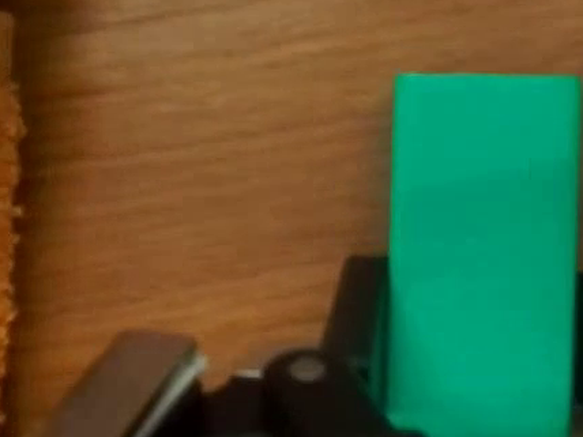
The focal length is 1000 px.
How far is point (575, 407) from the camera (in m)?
0.18
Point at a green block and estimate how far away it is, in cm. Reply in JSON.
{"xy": [485, 128], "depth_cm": 16.4}
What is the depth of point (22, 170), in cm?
19.3
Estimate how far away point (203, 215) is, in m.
0.19
